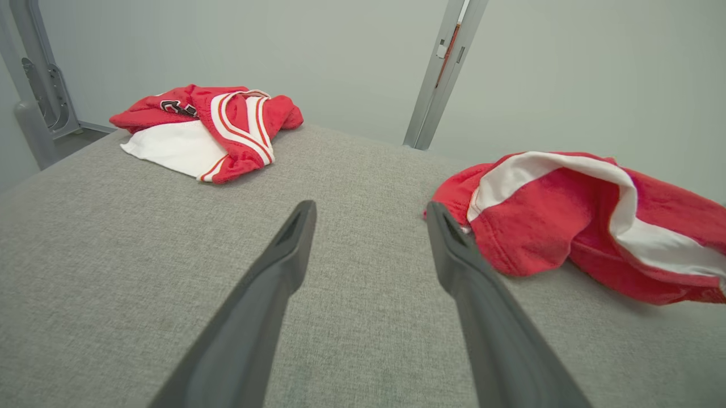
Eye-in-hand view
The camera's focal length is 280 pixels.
Please report the distance between the lens and the point at x=259, y=235. Answer in cm. 22.3 centimetres
Which is farther from the spot the photo was taken from, the point at x=508, y=352 or the point at x=148, y=203? the point at x=148, y=203
I'm trying to figure out if the point at x=435, y=385 or the point at x=101, y=166 is closer to the camera. Which? the point at x=435, y=385
Need to know how much deeper the point at x=539, y=143 is than the point at x=213, y=226. Answer in cm. 49.8 centimetres
need distance the point at x=539, y=143 to the point at x=259, y=235
Answer in cm. 75.7 centimetres
